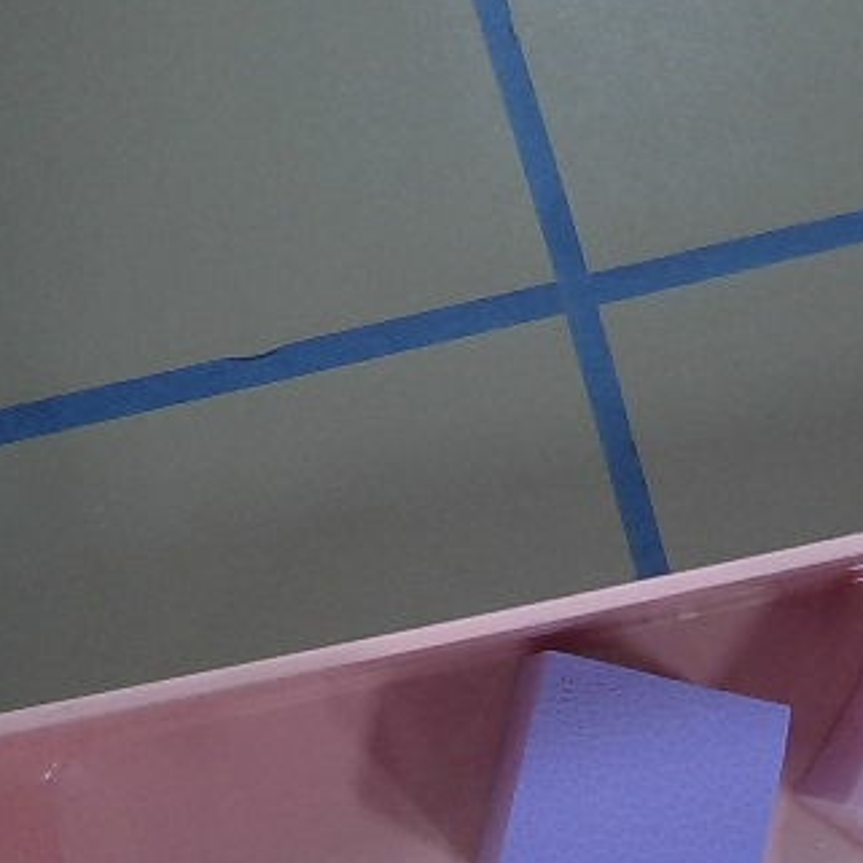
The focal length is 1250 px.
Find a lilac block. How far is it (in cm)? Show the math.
Position in the image: (638, 789)
Endpoints: (504, 774), (766, 835)
Size in the image = √((766 - 504)² + (835 - 774)²) = 269 px
Physical size ≈ 6.4 cm
Distance from the camera = focal length × physical size / size in the image = 1250 × 6.4 / 269 = 29.7 cm
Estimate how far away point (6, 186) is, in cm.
36.2
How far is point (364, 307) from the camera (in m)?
0.37
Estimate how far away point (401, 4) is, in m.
0.38
